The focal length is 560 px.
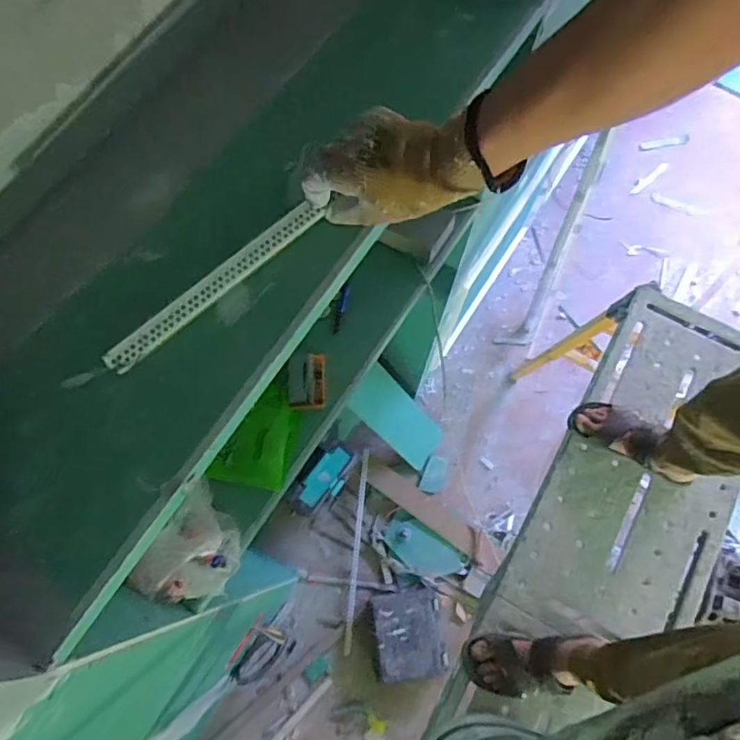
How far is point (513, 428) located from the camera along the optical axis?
2498mm

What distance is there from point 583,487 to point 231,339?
904 millimetres

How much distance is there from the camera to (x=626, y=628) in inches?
43.27

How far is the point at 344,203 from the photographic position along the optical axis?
1.768 ft

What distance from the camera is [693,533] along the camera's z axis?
3.789 feet

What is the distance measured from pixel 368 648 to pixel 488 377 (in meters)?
1.289

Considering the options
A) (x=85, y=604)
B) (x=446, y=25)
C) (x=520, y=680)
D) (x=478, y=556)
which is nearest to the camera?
(x=85, y=604)

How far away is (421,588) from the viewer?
224.7 centimetres

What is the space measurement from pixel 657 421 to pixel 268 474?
32.93 inches

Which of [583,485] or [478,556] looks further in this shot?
[478,556]

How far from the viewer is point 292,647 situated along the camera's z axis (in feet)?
7.351

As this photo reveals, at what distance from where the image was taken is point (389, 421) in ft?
7.931

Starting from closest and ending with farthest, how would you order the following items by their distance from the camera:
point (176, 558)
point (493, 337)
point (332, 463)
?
point (176, 558), point (332, 463), point (493, 337)

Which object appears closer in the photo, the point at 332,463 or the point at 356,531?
the point at 332,463

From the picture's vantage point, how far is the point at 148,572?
2.476 ft

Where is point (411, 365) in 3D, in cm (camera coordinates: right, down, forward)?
(18.3, -2.0, 246.8)

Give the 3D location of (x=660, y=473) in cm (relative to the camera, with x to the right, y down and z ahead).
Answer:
(61.1, 21.9, 117.2)

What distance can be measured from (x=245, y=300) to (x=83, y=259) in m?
0.202

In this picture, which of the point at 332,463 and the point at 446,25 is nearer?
the point at 446,25

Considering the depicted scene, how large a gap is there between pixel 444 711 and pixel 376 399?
57.13 inches

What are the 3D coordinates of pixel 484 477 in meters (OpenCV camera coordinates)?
(0.494, 0.464, 2.406)

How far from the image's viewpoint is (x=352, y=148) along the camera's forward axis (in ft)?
1.603

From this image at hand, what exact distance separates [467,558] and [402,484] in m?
0.400
